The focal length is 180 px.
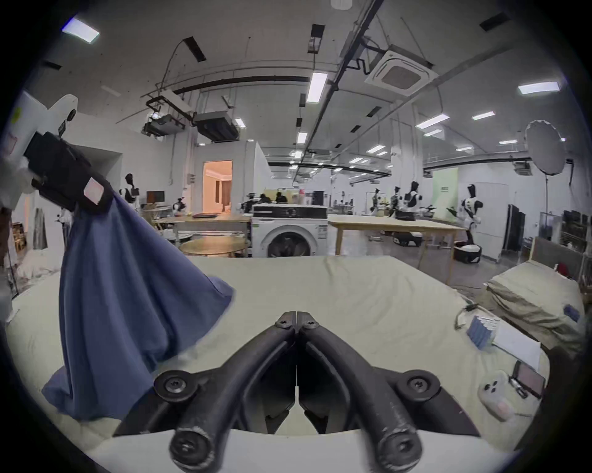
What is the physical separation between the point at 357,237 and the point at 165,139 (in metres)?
7.321

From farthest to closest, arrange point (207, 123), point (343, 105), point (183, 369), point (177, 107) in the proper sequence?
point (343, 105) > point (207, 123) > point (177, 107) > point (183, 369)

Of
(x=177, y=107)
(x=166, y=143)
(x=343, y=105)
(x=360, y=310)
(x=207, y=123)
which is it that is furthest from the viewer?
(x=343, y=105)

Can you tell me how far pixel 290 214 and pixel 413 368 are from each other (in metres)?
1.197

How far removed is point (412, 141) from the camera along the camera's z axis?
200.84 inches

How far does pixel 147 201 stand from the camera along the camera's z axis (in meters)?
3.769

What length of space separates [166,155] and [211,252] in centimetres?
582.2

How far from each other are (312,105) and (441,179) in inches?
232.48

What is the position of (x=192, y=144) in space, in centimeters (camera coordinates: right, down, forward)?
(-378.0, -337.0, 511.9)

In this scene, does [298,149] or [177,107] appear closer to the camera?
[177,107]

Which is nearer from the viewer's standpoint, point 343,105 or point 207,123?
point 207,123

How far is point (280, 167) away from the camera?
7.905 metres

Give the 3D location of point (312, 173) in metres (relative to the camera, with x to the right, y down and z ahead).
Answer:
(0.796, -3.002, 7.922)

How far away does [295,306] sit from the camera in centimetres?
49.4

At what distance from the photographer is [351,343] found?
341 millimetres

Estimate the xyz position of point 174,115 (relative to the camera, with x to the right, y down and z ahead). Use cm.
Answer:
(-400.0, -400.6, 395.2)

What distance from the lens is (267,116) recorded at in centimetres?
715.1

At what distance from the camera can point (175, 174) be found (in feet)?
16.078

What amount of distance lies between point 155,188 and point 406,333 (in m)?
6.537

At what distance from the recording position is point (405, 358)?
270 mm

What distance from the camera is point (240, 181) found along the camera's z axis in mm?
5917

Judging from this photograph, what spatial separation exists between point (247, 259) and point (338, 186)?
7643 mm

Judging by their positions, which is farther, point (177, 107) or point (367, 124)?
point (367, 124)
